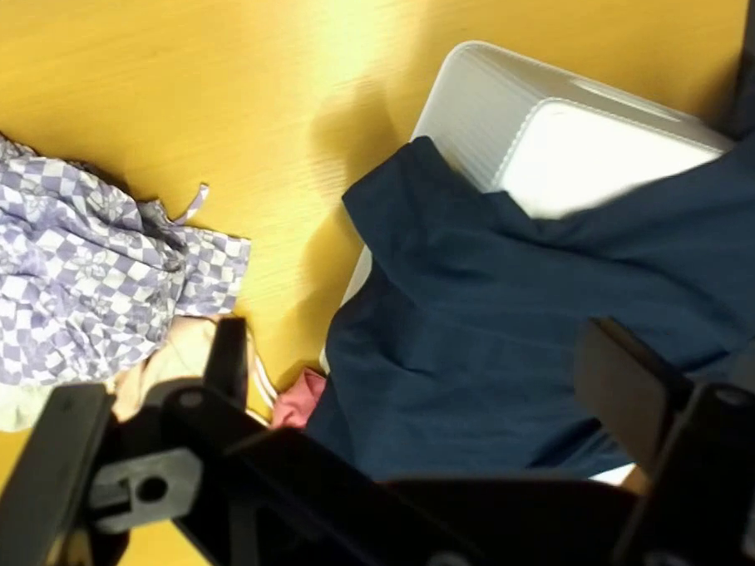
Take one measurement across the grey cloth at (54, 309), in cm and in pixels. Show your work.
Physical size ≈ 19.1 cm
Endpoints: (33, 383), (93, 174)
Size in the image = √((93 - 33)² + (383 - 174)²) = 217 px
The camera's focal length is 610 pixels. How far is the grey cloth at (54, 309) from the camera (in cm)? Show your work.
Distance = focal length × physical size / size in the image = 610 × 19.1 / 217 = 53.7 cm
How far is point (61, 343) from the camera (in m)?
0.525
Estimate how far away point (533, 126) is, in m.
0.400
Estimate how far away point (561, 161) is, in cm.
41.5
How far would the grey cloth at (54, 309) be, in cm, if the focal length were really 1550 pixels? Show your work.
Distance = focal length × physical size / size in the image = 1550 × 19.1 / 217 = 136.4 cm
